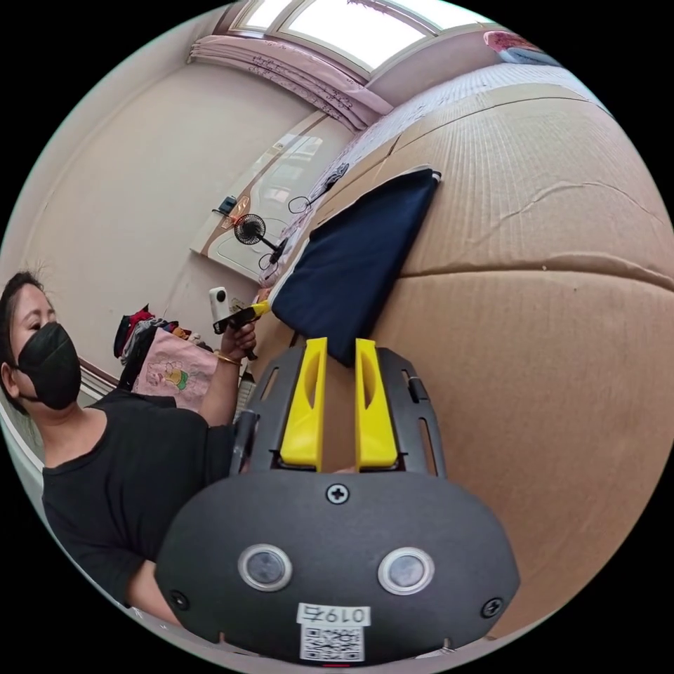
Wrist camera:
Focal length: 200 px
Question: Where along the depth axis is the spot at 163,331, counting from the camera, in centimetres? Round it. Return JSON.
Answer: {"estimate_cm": 108}

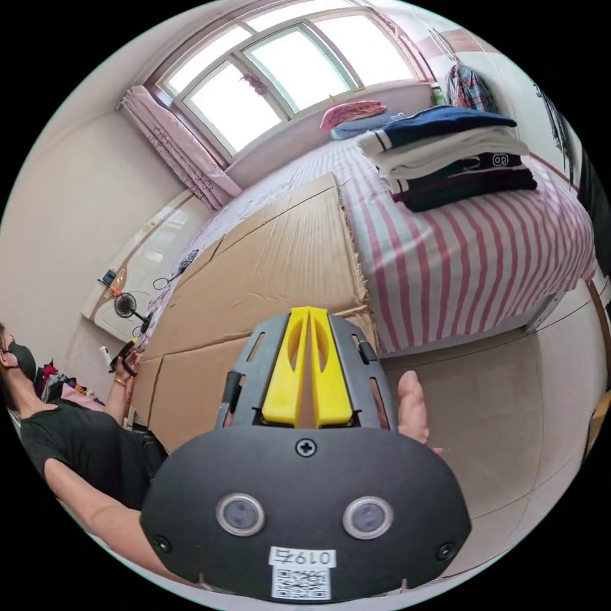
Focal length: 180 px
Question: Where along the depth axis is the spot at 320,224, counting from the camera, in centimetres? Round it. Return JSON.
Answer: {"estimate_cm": 40}

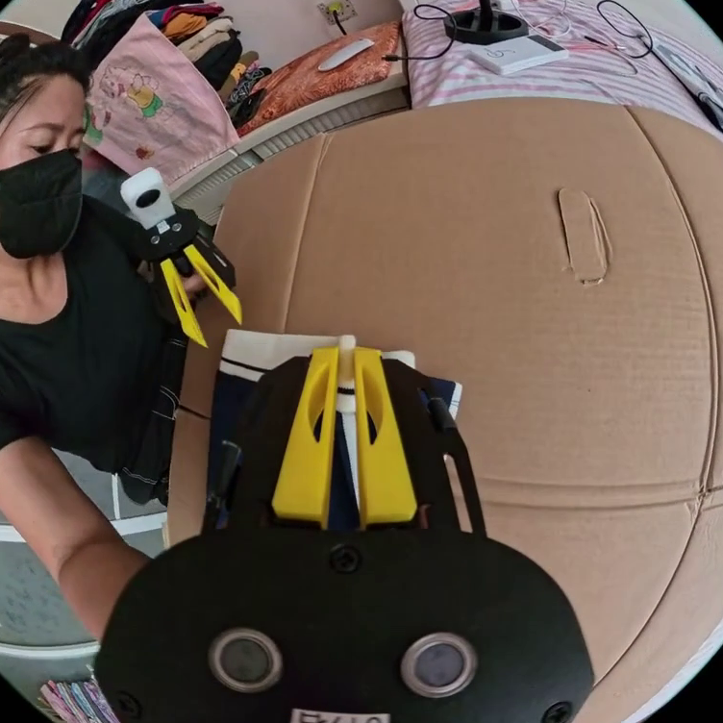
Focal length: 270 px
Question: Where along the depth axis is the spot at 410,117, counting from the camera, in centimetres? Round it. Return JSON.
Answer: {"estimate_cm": 34}

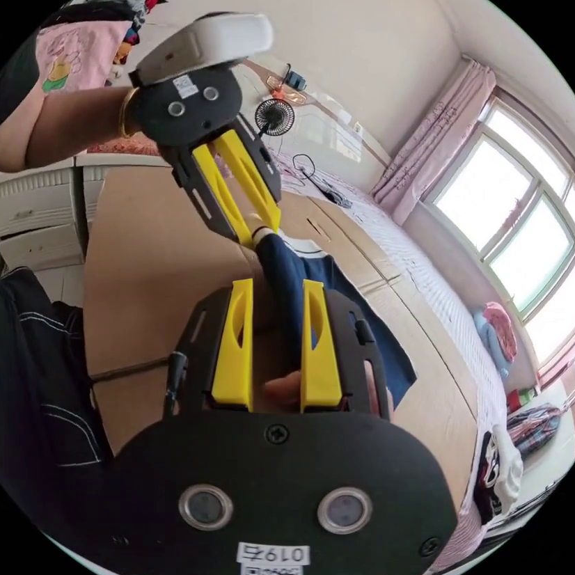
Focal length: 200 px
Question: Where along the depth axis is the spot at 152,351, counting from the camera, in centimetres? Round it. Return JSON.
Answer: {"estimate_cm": 22}

